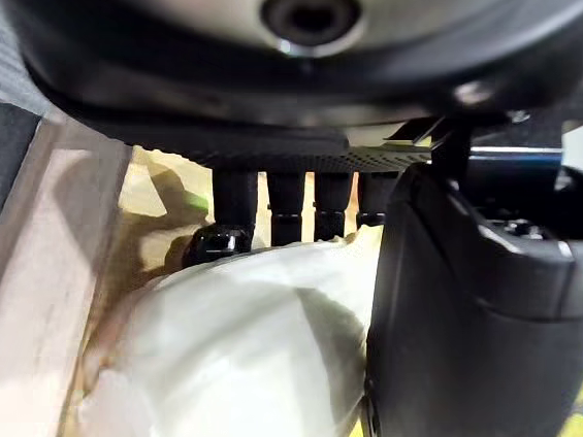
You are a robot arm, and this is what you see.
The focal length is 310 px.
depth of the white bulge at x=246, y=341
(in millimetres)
82

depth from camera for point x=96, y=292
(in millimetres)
104

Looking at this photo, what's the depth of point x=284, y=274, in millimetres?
99

